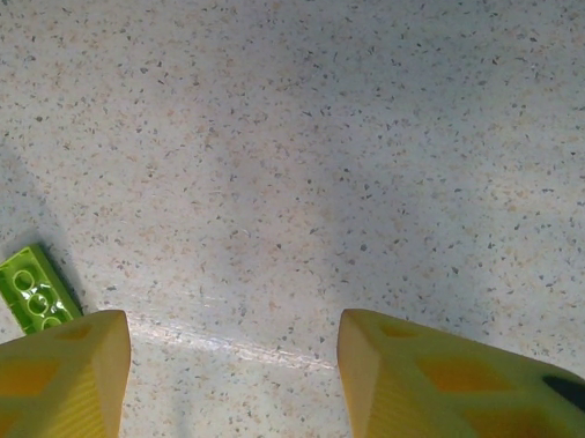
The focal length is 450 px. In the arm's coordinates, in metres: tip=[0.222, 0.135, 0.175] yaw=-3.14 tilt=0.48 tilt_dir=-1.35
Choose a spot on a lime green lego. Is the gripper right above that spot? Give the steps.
Lime green lego: pixel (32, 290)
Where the gripper would land: (264, 227)
Error right in the picture ≈ -0.137 m
Error up in the picture ≈ -0.038 m
Picture right, in the arm's axes = (cos(yaw), sin(yaw)) = (cos(-3.14), sin(-3.14)) = (-1.000, -0.002)
Picture up, in the arm's axes = (-sin(yaw), cos(yaw)) = (0.002, -1.000)
Move = error right × picture right + error up × picture up = -0.137 × (-1.000, -0.002) + (-0.038) × (0.002, -1.000) = (0.137, 0.038) m
New position = tip + move = (0.222, 0.135) + (0.137, 0.038) = (0.359, 0.173) m
Distance to move = √(0.137² + 0.038²) = 0.142 m
Lined up (within 0.02 m)? 0.142 ≥ 0.02, so no
